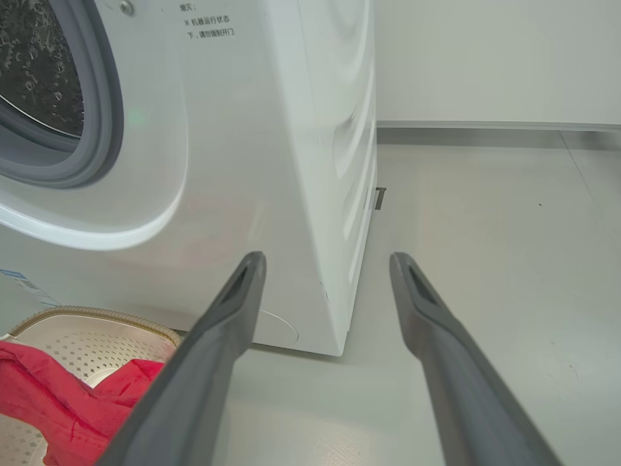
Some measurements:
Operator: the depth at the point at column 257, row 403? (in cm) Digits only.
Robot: 42.1
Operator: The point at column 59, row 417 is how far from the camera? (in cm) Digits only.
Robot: 28.1
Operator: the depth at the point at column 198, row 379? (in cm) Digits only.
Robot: 6.1
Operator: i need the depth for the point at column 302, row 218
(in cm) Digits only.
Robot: 24.7
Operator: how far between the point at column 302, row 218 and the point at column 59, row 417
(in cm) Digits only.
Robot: 28.6
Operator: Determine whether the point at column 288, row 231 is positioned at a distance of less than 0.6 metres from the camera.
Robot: Yes.
